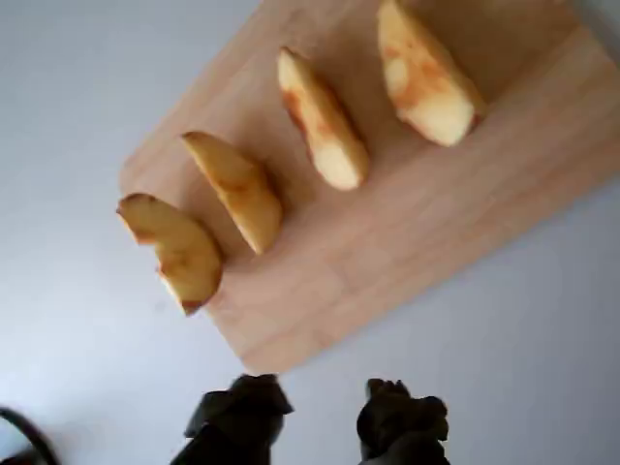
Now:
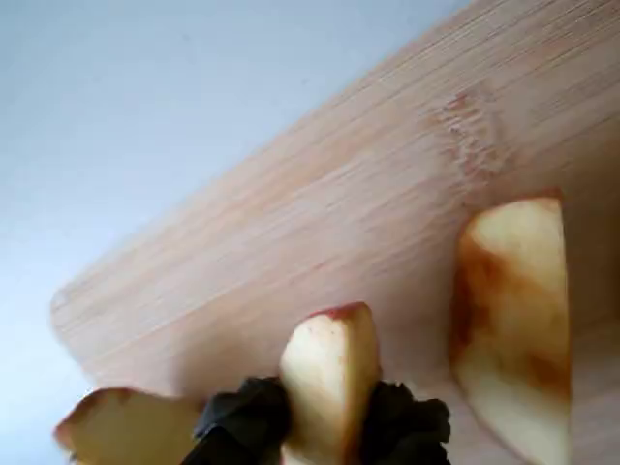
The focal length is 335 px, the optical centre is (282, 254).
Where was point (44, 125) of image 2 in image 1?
[95, 113]
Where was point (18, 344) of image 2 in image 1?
[85, 261]
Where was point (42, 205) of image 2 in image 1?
[96, 163]
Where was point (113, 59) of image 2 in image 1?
[130, 68]
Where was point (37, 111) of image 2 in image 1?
[91, 106]
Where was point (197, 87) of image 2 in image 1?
[174, 74]
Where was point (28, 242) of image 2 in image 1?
[89, 189]
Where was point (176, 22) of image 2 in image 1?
[161, 41]
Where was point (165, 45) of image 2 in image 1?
[156, 54]
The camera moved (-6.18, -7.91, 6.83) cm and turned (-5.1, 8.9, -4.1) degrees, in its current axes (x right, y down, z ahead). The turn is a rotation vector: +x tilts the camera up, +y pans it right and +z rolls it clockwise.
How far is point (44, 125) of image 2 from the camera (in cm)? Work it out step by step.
In image 1: (95, 113)
Lens distortion: small
With the camera's turn undone = (95, 113) rotated by (5.1, -8.9, 4.1) degrees = (22, 41)
Shift in y = 41 - 125 = -84 px
Pixels from centre = 41 - 254 = -213 px
Depth = (focal length * move down - pixels from centre * move ahead) / shift = (335 * (-7.91) - (-213) * 6.83) / (-84) = (-2649.85 - (-1454.79)) / (-84) = -1195.06 / (-84) = 14.2 cm
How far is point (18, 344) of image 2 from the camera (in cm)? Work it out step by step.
In image 1: (85, 261)
Lens distortion: small
With the camera's turn undone = (85, 261) rotated by (5.1, -8.9, 4.1) degrees = (7, 212)
Shift in y = 212 - 344 = -132 px
Pixels from centre = 212 - 254 = -42 px
Depth = (focal length * move down - pixels from centre * move ahead) / shift = (335 * (-7.91) - (-42) * 6.83) / (-132) = (-2649.85 - (-286.86)) / (-132) = -2362.99 / (-132) = 17.9 cm
